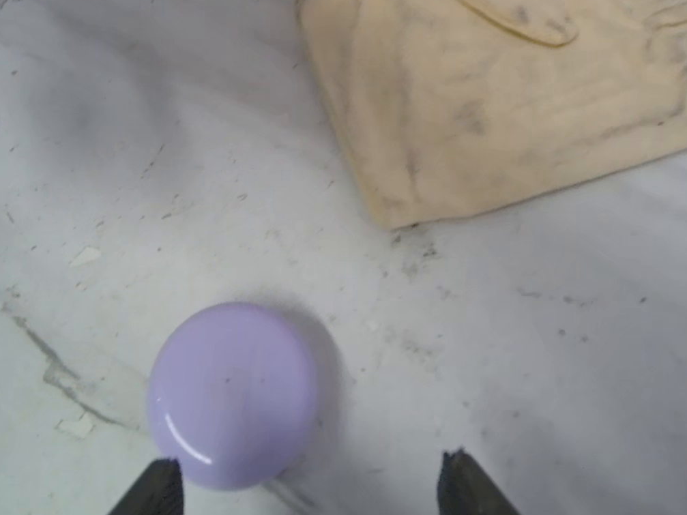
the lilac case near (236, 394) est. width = 4.9 centimeters
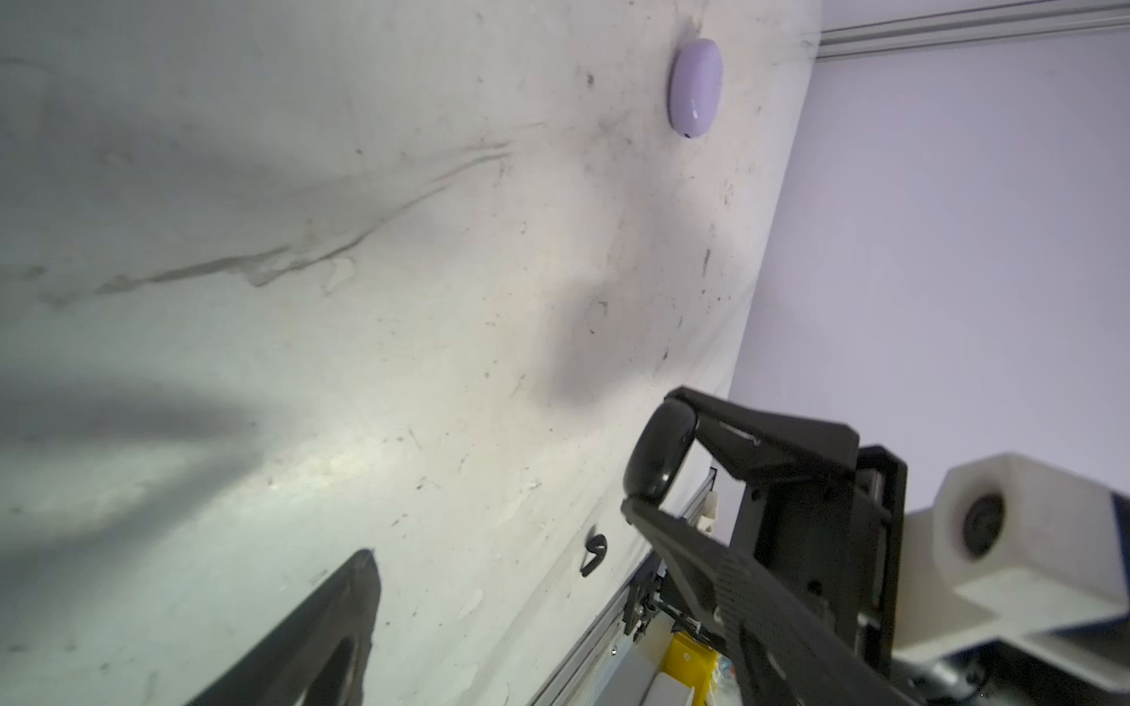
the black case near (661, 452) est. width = 2.0 centimeters
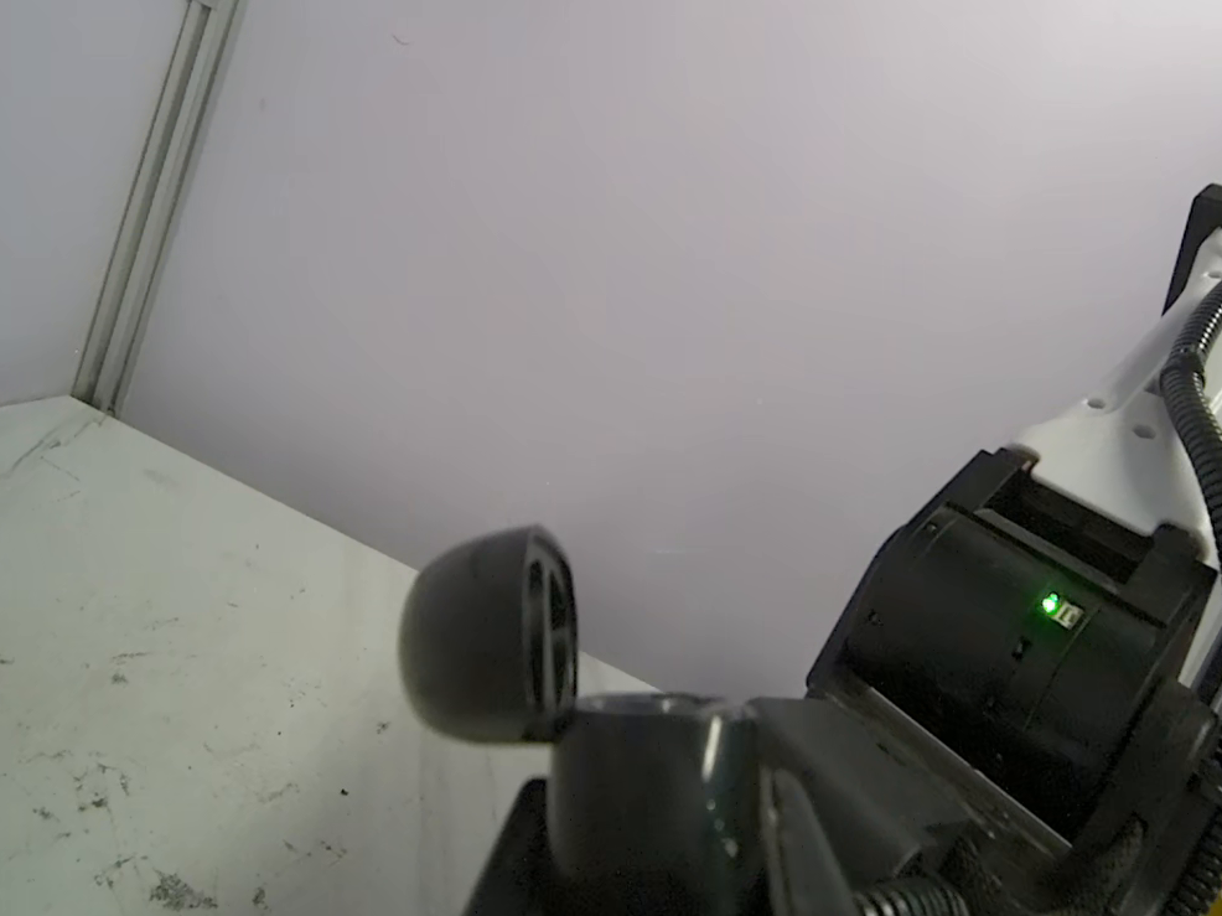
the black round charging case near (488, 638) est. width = 2.0 centimeters
